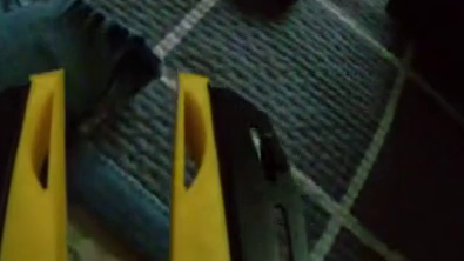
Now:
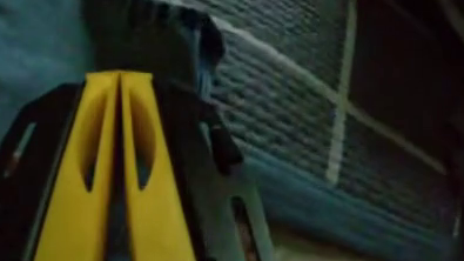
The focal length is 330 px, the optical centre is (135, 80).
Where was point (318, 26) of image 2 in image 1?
[339, 128]
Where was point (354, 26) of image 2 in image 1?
[385, 131]
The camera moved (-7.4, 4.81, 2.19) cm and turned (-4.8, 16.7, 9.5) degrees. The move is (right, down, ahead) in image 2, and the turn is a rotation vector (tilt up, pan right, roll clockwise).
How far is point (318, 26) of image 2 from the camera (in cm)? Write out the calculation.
Same point in image 1: (339, 128)
Lens distortion: too large to triangulate
Depth by eye: about 29.2 cm
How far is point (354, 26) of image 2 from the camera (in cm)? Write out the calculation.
Same point in image 1: (385, 131)
Lens distortion: too large to triangulate
Depth by eye: about 30.6 cm
